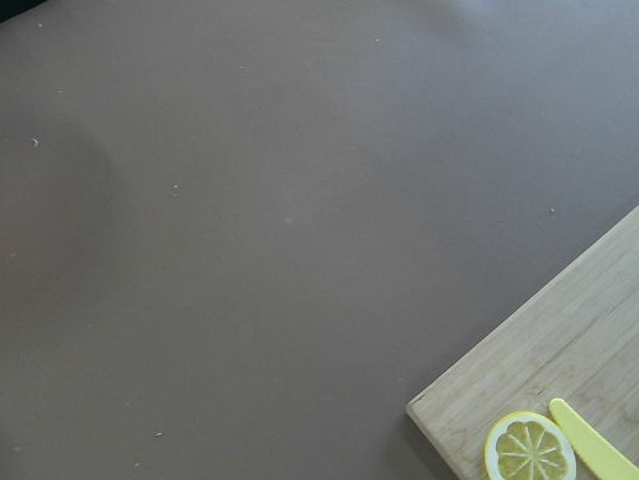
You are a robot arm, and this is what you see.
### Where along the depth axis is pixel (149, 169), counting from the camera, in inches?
18 inches

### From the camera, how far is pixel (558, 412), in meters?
0.38 meters

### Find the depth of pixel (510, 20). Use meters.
0.54 meters

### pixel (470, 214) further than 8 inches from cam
Yes

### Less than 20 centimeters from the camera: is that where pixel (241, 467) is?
No

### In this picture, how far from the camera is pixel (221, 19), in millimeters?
517 millimeters

